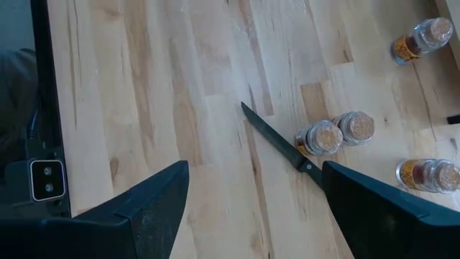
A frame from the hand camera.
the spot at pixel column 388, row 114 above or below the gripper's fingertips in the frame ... Above.
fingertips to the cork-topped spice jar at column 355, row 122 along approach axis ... 148 mm.
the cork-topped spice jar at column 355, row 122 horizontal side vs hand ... Right.
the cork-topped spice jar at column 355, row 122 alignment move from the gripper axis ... 123 mm to the right, 27 mm down.
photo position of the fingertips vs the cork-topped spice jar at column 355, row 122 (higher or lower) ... Lower.
